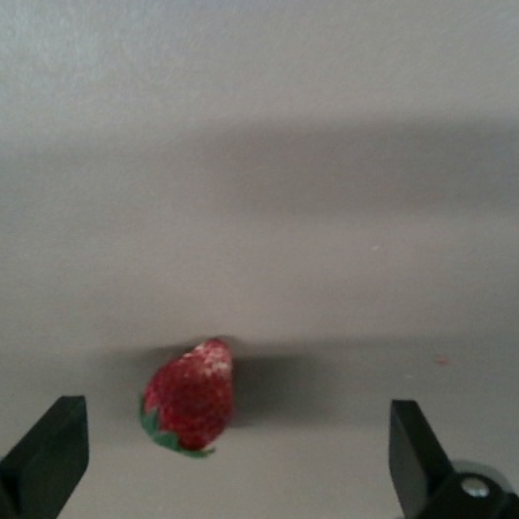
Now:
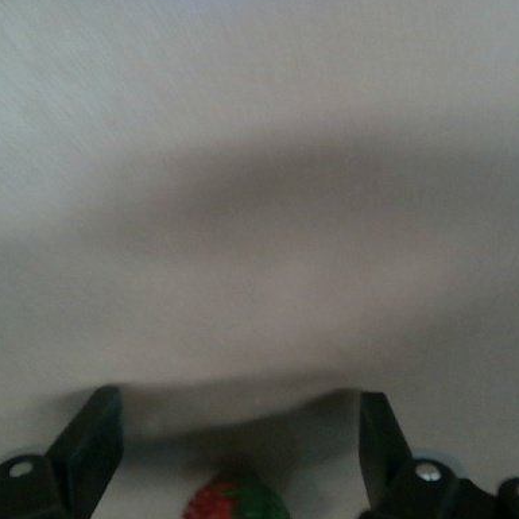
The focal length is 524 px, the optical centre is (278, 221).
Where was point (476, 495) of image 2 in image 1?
on the gripper
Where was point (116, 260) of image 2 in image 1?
out of view
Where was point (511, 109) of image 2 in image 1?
[186, 281]
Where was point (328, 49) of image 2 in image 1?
[42, 218]
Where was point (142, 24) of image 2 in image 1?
out of view
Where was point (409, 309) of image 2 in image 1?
[101, 412]
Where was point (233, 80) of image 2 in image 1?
out of view
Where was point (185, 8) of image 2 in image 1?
out of view
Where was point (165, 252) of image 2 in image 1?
out of view
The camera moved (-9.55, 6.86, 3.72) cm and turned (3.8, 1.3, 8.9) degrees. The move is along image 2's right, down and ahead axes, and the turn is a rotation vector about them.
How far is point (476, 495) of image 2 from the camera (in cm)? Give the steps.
In image 1: it moves with the camera, so can't triangulate
Estimated depth ≈ 10.9 cm
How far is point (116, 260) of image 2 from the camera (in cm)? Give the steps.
In image 1: out of view, so can't triangulate
Estimated depth ≈ 14.4 cm
